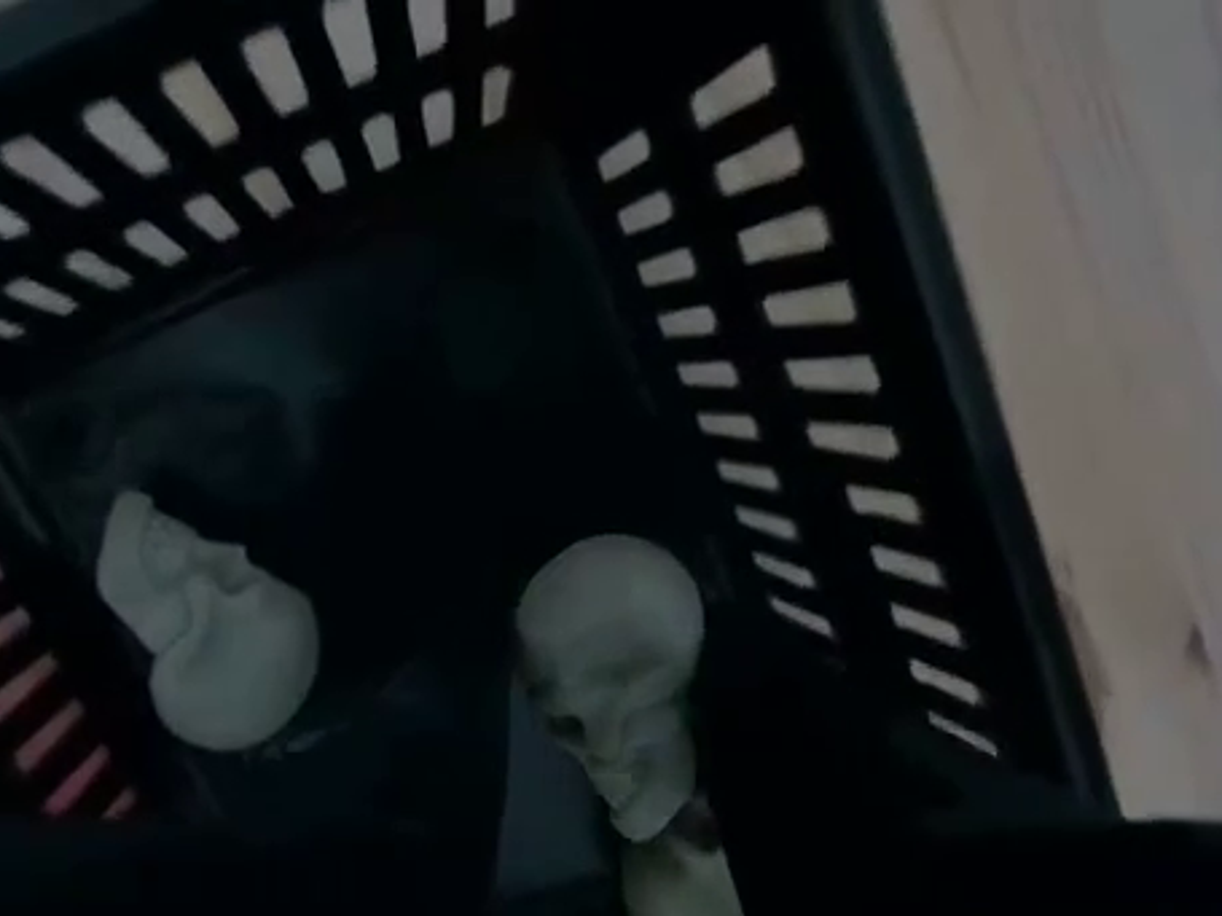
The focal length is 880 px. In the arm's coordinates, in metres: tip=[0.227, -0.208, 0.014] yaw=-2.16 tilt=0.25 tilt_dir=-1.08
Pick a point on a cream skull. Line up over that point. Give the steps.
Cream skull: pixel (224, 621)
Where the gripper would land: (587, 638)
Gap right in the image ≈ -0.044 m
Gap up in the image ≈ 0.003 m
Image right, in the arm's axes = (cos(yaw), sin(yaw)) = (cos(-2.16), sin(-2.16)) = (-0.556, -0.831)
Image up, in the arm's axes = (-sin(yaw), cos(yaw)) = (0.831, -0.556)
Move = gap right × image right + gap up × image up = -0.044 × (-0.556, -0.831) + 0.003 × (0.831, -0.556) = (0.027, 0.035) m
Target = tip + move = (0.227, -0.208) + (0.027, 0.035) = (0.254, -0.173) m
Distance to move = √(0.027² + 0.035²) = 0.044 m
Lined up before the move (within 0.02 m)? 0.044 ≥ 0.02, so no
